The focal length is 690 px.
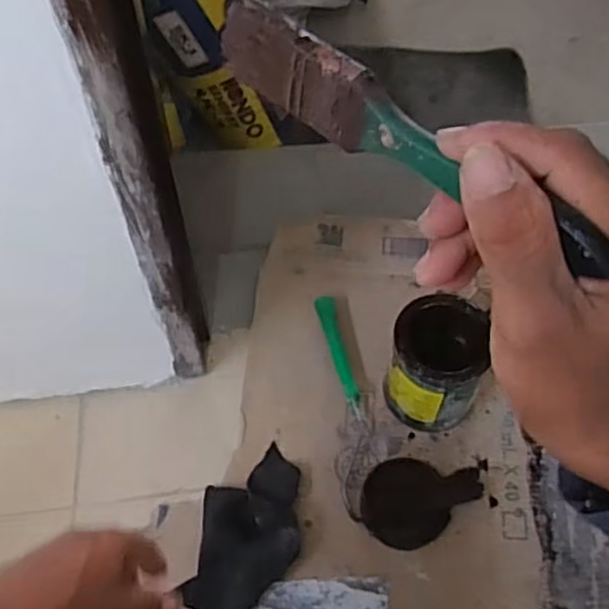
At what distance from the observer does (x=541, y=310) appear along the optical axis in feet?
0.73

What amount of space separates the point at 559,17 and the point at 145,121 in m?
1.37

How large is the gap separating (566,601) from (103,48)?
0.66 m

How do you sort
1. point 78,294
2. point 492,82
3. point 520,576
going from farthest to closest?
point 492,82 → point 78,294 → point 520,576

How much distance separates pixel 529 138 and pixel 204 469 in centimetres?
63.1

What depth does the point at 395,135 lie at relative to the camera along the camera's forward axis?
263mm

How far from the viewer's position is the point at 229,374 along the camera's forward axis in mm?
837

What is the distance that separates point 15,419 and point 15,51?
40.5cm

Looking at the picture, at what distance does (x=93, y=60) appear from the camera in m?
0.43

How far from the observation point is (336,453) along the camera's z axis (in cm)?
77.7

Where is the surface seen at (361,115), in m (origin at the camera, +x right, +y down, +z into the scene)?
(0.023, -0.075, 0.271)

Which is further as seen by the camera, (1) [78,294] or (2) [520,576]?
(1) [78,294]

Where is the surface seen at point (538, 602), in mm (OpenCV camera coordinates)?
(239, 304, 701)

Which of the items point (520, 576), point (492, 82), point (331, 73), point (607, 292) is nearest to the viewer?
point (607, 292)

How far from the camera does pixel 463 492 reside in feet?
2.42

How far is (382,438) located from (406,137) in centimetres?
57.5

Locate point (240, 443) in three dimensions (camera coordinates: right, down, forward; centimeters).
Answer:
(-7.2, 15.7, 79.3)

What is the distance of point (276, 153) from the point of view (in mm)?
1243

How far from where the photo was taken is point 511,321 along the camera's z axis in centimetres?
22.8

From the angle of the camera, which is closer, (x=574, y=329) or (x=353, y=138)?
(x=574, y=329)

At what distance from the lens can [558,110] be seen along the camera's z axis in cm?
152.2

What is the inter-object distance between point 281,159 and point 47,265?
56.2 centimetres

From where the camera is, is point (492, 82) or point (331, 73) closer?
point (331, 73)
